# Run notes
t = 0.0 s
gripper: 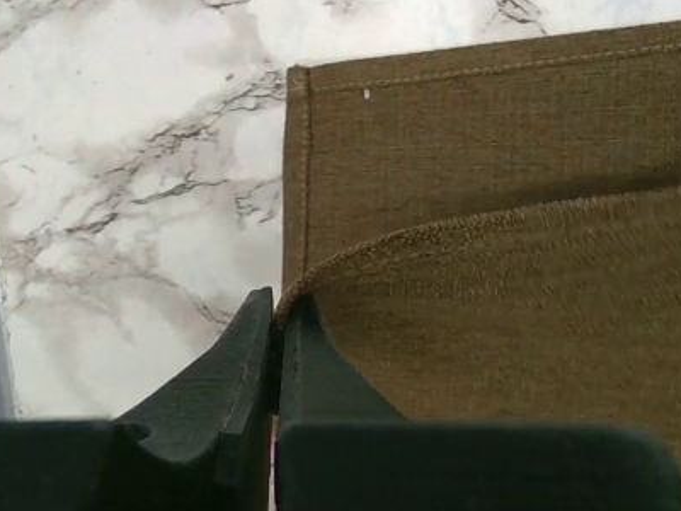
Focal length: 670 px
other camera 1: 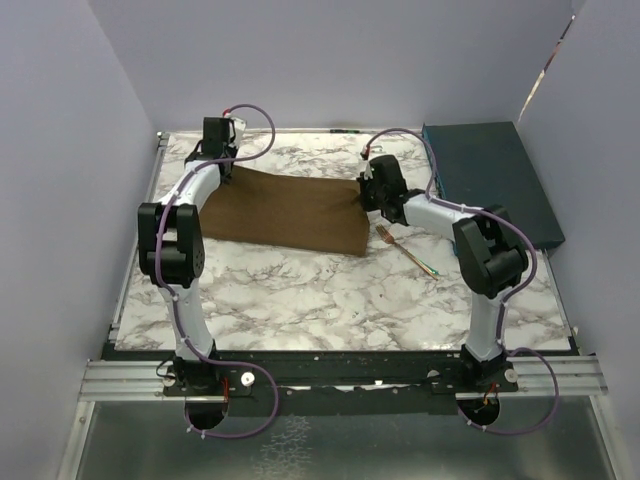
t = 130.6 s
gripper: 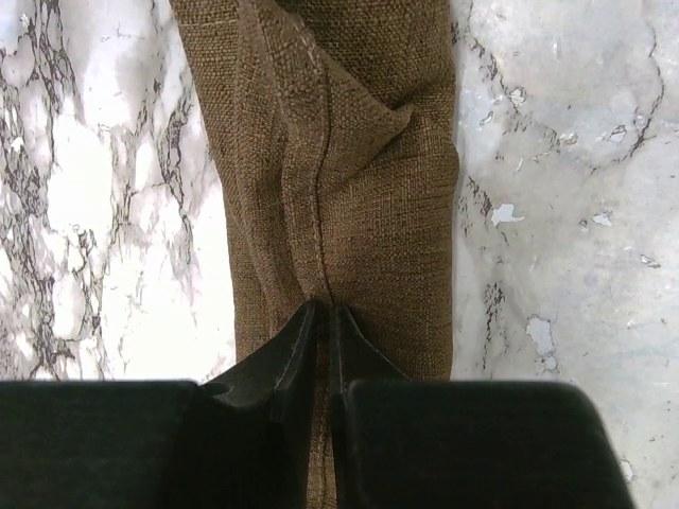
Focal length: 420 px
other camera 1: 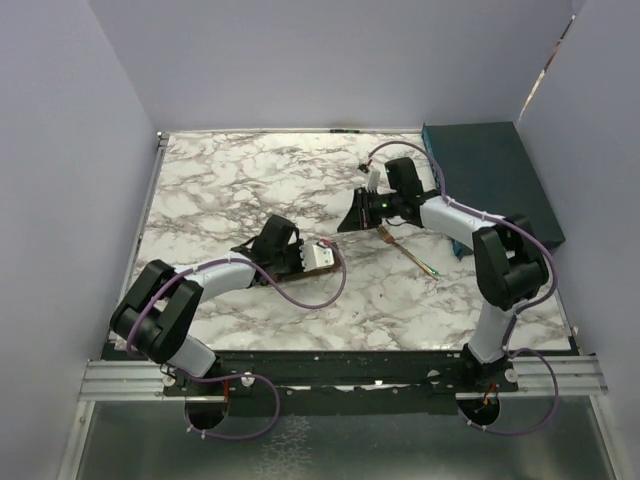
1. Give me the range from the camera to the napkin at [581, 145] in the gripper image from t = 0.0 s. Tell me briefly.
Close to 20.8 centimeters.
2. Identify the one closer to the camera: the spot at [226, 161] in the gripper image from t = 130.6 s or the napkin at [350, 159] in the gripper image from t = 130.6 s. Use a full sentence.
The napkin at [350, 159] in the gripper image from t = 130.6 s is closer.
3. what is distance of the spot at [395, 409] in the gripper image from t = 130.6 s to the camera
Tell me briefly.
The depth is 3.2 centimeters.
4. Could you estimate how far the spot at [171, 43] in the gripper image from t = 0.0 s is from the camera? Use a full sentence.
The camera is 26.3 centimeters from the spot at [171, 43] in the gripper image from t = 0.0 s.
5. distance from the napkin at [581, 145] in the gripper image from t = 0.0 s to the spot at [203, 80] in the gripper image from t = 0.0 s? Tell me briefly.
Around 14.3 centimeters, point to point.
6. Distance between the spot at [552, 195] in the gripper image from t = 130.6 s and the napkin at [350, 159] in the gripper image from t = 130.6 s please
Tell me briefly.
Around 6.3 centimeters, point to point.
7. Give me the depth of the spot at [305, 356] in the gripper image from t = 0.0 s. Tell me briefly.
Roughly 10.2 centimeters.
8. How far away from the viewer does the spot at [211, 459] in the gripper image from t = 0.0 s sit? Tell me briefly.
Approximately 5.7 centimeters.
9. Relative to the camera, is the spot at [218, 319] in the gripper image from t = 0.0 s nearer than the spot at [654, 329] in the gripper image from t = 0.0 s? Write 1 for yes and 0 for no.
0
